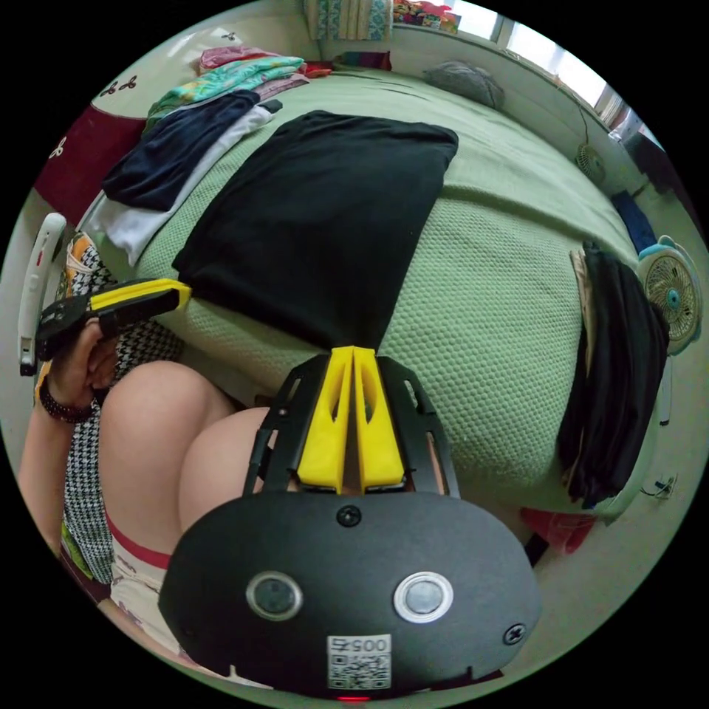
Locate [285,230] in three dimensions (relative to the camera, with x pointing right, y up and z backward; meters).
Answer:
(-0.072, 0.128, -0.175)

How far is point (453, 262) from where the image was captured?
180 mm

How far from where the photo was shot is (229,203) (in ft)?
0.58

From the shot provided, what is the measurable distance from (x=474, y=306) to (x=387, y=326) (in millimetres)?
87

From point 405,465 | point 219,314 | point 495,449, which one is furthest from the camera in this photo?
point 219,314

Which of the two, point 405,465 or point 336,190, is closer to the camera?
point 405,465

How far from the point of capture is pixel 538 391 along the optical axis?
0.16 metres

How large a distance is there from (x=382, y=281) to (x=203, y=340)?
194mm

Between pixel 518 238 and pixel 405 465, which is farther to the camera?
pixel 518 238

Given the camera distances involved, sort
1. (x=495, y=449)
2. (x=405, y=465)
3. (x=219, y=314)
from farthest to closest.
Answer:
1. (x=219, y=314)
2. (x=495, y=449)
3. (x=405, y=465)

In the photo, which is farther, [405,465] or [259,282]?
[259,282]

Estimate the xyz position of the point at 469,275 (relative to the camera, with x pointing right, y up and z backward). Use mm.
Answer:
(110, 83, -177)

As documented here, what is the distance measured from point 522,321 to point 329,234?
0.21 metres

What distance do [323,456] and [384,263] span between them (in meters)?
0.17

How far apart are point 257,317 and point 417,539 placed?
19.2 cm

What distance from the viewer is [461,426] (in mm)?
160

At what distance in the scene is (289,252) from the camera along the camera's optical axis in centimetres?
17.3

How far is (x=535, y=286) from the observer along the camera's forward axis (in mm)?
175

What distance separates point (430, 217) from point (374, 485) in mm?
244

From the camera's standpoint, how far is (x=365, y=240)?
0.17 m

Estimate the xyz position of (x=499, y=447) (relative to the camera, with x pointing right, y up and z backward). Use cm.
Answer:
(13.3, -8.2, -15.7)

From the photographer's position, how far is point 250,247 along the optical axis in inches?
6.83

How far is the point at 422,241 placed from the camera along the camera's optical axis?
184 mm
